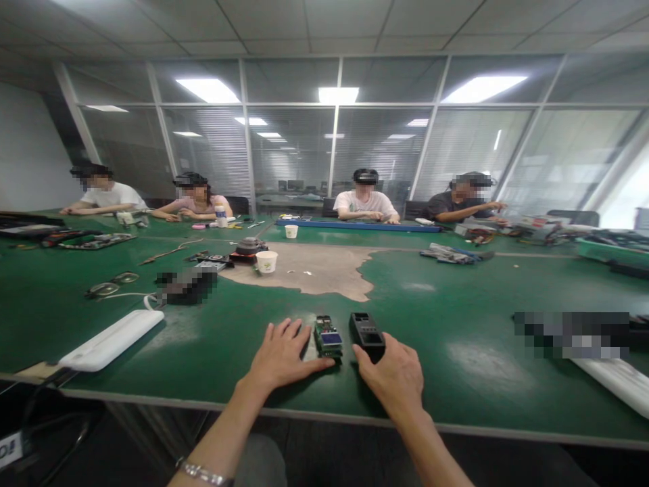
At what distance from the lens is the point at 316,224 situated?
1470 millimetres

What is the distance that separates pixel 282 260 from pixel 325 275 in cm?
21.4

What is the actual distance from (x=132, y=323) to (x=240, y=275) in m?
0.324

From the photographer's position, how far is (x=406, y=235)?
143.6 centimetres

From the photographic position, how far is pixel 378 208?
6.568ft

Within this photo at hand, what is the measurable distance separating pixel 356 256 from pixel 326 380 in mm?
659

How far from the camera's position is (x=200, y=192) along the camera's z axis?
1815mm

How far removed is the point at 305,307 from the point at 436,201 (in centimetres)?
204.3

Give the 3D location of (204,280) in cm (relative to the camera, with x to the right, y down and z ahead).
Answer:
(-38.6, 15.6, 64.0)

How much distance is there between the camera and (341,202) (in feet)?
6.098

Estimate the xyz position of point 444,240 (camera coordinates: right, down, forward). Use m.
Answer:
(0.760, -0.027, 1.407)

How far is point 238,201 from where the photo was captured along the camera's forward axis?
1.951 metres

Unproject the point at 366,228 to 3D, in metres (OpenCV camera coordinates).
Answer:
(0.291, -0.143, 1.496)

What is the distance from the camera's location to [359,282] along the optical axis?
0.710 metres

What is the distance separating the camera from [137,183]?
308.3 centimetres

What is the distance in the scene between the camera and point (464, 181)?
2.185 meters
